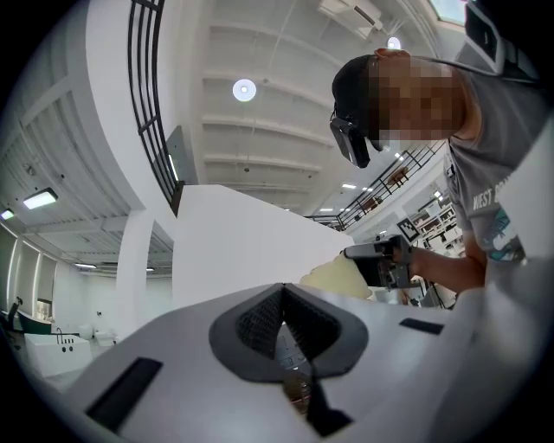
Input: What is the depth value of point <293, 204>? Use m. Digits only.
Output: 8.53
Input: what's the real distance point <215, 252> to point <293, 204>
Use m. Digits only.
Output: 7.02
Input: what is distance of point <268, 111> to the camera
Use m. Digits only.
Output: 3.70
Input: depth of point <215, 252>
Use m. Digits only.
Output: 2.01
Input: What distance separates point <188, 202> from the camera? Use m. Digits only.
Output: 2.28
